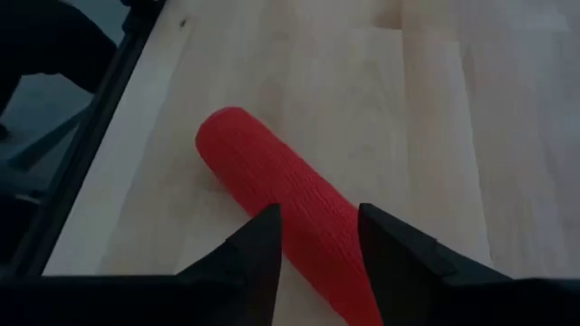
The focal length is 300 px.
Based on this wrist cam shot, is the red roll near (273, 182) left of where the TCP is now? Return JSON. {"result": true}
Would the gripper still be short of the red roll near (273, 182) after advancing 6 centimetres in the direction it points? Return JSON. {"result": false}
